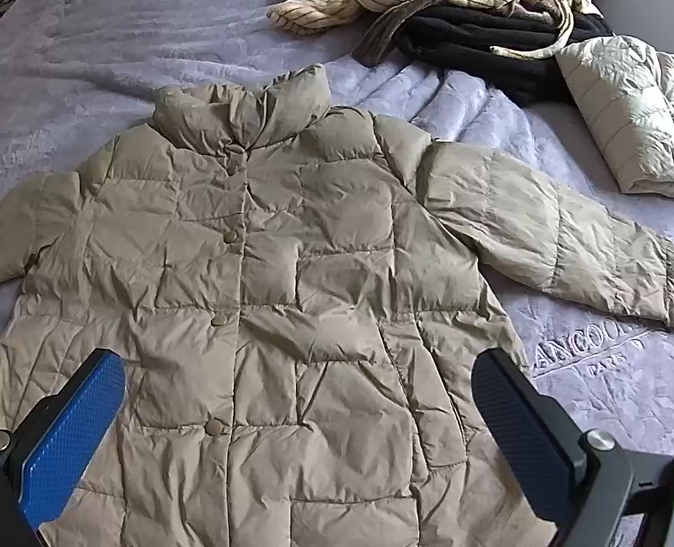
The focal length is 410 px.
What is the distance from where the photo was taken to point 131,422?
0.325 metres

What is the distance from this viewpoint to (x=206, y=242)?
1.449 ft

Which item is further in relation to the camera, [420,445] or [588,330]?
[588,330]

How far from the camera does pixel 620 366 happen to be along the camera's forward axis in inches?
15.04

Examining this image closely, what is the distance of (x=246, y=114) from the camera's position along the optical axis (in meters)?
0.492

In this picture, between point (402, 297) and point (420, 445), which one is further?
point (402, 297)

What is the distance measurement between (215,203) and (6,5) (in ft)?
6.666

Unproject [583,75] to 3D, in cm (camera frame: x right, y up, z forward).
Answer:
(41.0, 30.6, 52.7)

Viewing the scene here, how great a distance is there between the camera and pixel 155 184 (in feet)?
1.566

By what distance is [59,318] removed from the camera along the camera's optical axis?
15.09 inches

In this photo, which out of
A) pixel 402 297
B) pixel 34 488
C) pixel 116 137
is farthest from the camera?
pixel 116 137

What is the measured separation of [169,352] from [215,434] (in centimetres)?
8.9

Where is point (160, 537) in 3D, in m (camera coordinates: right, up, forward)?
(-0.135, -0.219, 0.263)

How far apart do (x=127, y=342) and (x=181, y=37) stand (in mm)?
636

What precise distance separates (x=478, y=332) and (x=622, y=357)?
0.196m

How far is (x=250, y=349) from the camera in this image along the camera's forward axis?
0.375 m

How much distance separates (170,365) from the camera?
1.141ft
